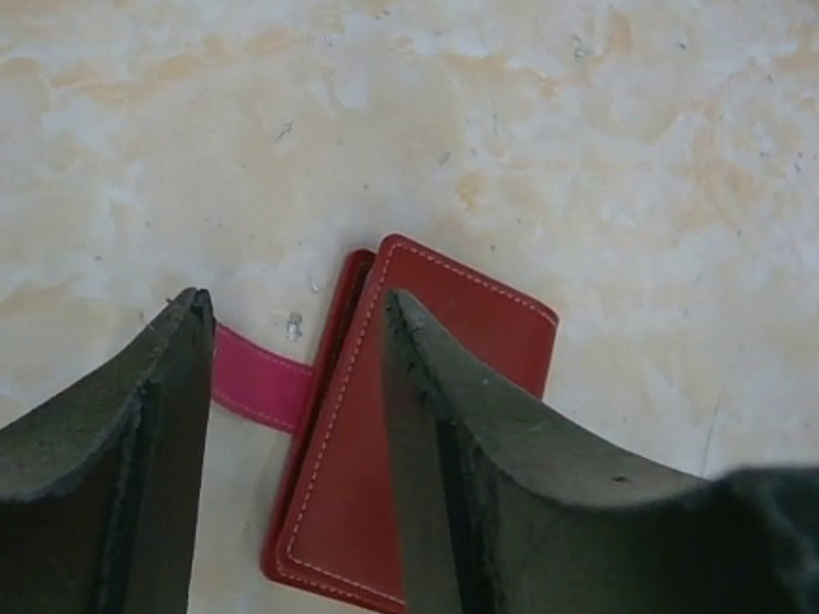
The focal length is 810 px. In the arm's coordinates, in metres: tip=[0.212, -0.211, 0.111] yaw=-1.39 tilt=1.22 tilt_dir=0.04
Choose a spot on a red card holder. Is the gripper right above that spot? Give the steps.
Red card holder: at (329, 555)
Going straight down, the gripper lands at: (172, 370)
Offset right in the picture ~ 0.043 m
Offset up in the picture ~ -0.050 m
Picture right, in the arm's axes = (cos(yaw), sin(yaw)) = (cos(-1.39), sin(-1.39)) = (0.180, -0.984)
Picture up, in the arm's axes = (-sin(yaw), cos(yaw)) = (0.984, 0.180)
Move = offset right * picture right + offset up * picture up = 0.043 * (0.180, -0.984) + (-0.050) * (0.984, 0.180) = (-0.041, -0.051) m
Target = tip + move = (0.212, -0.211) + (-0.041, -0.051) = (0.171, -0.262) m
Distance to move = sqrt((-0.041)**2 + (-0.051)**2) = 0.065 m
Lined up (within 0.02 m)? 0.065 >= 0.02, so no
